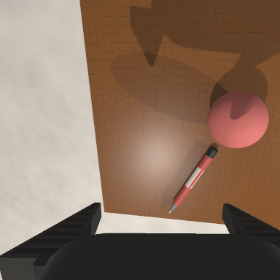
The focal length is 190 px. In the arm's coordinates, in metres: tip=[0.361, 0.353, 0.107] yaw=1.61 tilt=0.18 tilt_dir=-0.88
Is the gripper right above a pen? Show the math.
Pen: at (194, 177)
Where the gripper would land: (172, 136)
Error right in the picture ≈ 0.033 m
Error up in the picture ≈ -0.053 m
Picture right, in the arm's axes = (cos(yaw), sin(yaw)) = (cos(1.61), sin(1.61)) = (-0.039, 0.999)
Picture up, in the arm's axes = (-sin(yaw), cos(yaw)) = (-0.999, -0.039)
Move = error right * picture right + error up * picture up = 0.033 * (-0.039, 0.999) + (-0.053) * (-0.999, -0.039) = (0.052, 0.035) m
Target = tip + move = (0.361, 0.353) + (0.052, 0.035) = (0.413, 0.388) m
Distance to move = sqrt(0.052^2 + 0.035^2) = 0.063 m
Lined up (within 0.02 m)? 0.063 >= 0.02, so no
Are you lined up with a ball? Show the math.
Ball: at (237, 120)
Where the gripper would land: (172, 136)
Error right in the picture ≈ 0.061 m
Error up in the picture ≈ 0.041 m
Picture right, in the arm's axes = (cos(yaw), sin(yaw)) = (cos(1.61), sin(1.61)) = (-0.039, 0.999)
Picture up, in the arm's axes = (-sin(yaw), cos(yaw)) = (-0.999, -0.039)
Move = error right * picture right + error up * picture up = 0.061 * (-0.039, 0.999) + 0.041 * (-0.999, -0.039) = (-0.043, 0.059) m
Target = tip + move = (0.361, 0.353) + (-0.043, 0.059) = (0.318, 0.412) m
Distance to move = sqrt((-0.043)^2 + 0.059^2) = 0.073 m
Lined up (within 0.02 m)? 0.073 >= 0.02, so no
